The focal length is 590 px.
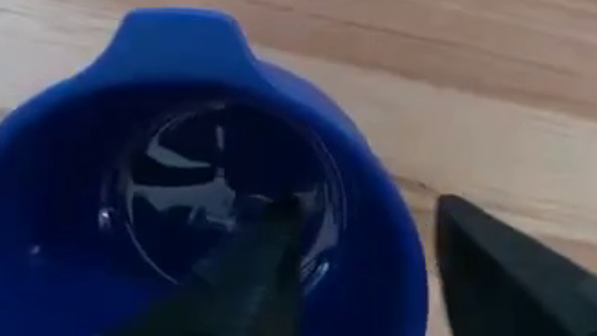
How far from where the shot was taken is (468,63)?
0.425 feet

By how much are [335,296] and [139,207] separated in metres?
0.05

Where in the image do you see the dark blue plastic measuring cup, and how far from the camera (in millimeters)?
[172,254], 137 millimeters

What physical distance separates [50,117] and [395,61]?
0.239 feet

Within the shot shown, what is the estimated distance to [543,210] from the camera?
0.14m

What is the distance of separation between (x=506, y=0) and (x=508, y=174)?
4.0 cm

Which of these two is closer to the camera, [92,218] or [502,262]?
[502,262]

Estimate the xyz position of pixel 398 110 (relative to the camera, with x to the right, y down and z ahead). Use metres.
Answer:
(0.023, -0.013, 0.133)

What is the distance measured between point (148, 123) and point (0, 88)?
0.125 ft

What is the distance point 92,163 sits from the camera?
125 millimetres

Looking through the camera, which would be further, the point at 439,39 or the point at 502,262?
the point at 439,39

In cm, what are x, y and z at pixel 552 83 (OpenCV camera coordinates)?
(5.7, -1.9, 13.0)

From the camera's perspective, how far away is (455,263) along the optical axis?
0.09 metres

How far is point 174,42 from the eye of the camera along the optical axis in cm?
8.4

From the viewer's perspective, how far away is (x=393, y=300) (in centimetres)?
10.3

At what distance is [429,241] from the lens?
143 mm

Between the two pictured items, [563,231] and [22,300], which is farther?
[563,231]

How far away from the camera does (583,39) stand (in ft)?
0.42
